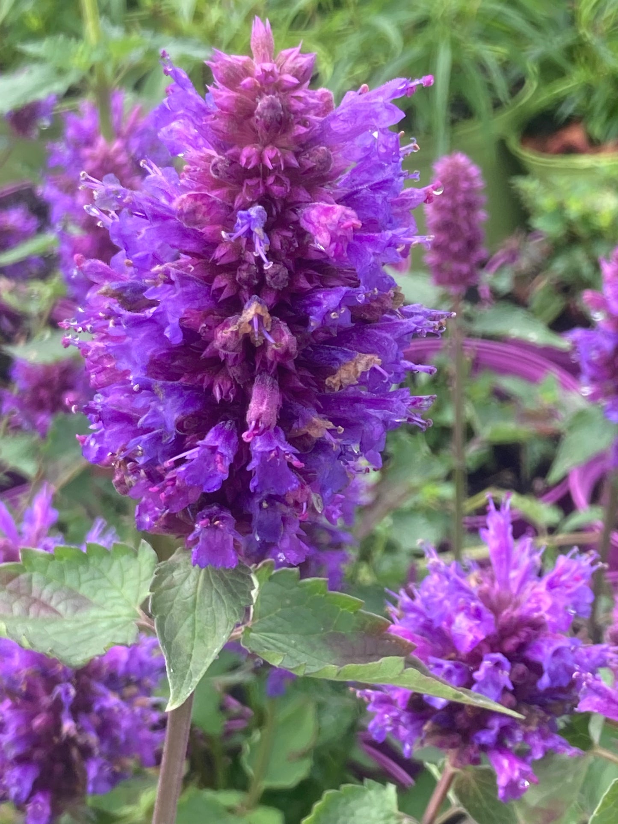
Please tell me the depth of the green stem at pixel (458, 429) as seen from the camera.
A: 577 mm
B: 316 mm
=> B
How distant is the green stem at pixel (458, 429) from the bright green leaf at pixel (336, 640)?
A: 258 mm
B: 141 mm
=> B
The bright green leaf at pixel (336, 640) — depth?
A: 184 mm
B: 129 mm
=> A
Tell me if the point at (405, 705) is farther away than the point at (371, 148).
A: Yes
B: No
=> A
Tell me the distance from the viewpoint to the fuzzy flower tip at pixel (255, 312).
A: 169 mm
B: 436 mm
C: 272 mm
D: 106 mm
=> A
